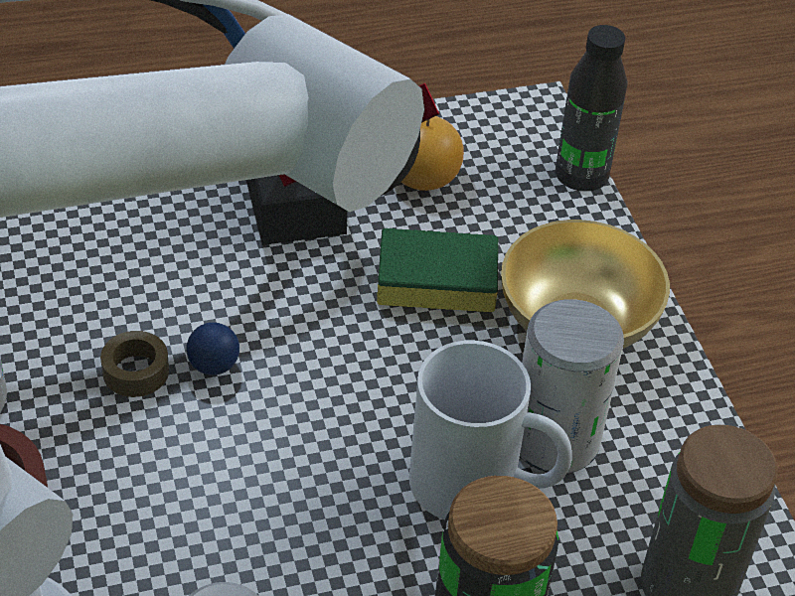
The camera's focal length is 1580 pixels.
Which one's nearer, the jar @ <498, 540> or the sponge @ <438, 270>? Reply in plain English. The nearer to the camera, of the jar @ <498, 540> and the sponge @ <438, 270>, is the jar.
What's the length of the vector from the sponge @ <438, 270> to the jar @ <498, 540>? Reply in plain English. Measured in 3D, the distance from the sponge @ <438, 270> to the jar @ <498, 540> is 32.5 cm.
How far away from the viewer does the surface at <442, 315> sit? Reply in plain English. The z-distance from the camera to the surface at <442, 315> is 125.0 cm.
Estimate depth: the surface at <483, 553>. Reply in plain English. The image puts the surface at <483, 553> at a depth of 96.1 cm.
Depth reading at the ball @ <213, 349>? Reply in plain English. From the lens, the ball @ <213, 349> is about 116.8 cm away.
